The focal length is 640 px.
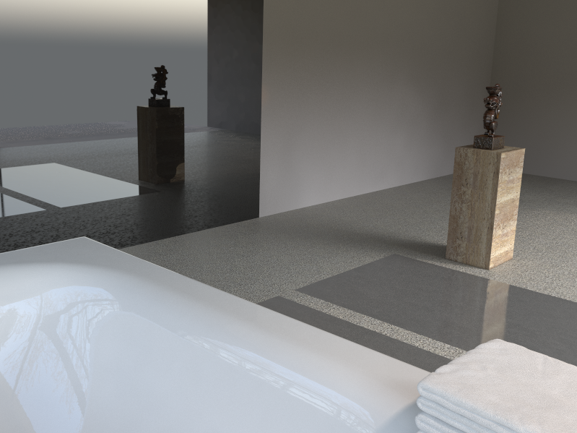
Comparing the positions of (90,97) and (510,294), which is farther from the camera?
(90,97)

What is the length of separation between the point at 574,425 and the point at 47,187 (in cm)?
312

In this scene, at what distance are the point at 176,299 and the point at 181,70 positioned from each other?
2.51m

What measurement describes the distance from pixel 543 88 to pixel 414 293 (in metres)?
4.42

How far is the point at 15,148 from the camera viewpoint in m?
3.37

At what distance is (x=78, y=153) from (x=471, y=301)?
7.55 feet

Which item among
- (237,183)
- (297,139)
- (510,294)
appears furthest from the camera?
(297,139)

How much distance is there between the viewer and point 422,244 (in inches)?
168

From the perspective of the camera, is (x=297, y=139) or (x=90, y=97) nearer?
(x=90, y=97)

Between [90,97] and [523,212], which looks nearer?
[90,97]

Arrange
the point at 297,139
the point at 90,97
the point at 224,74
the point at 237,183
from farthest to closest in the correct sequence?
the point at 297,139, the point at 237,183, the point at 224,74, the point at 90,97

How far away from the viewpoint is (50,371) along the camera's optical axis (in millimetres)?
1994

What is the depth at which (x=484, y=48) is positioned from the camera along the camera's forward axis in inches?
274

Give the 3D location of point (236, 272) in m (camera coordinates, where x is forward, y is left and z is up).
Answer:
(3.61, 0.29, -0.31)

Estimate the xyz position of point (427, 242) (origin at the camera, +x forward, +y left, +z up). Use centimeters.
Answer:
(431, -93, -18)

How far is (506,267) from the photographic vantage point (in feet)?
12.6

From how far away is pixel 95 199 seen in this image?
377cm

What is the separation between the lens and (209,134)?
4318 millimetres

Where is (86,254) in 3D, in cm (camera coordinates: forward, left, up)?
(222, 70, -13)

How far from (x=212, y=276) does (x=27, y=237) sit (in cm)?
103

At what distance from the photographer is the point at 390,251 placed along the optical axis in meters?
4.08

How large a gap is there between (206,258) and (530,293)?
184 centimetres

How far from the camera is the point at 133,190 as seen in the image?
13.0 feet
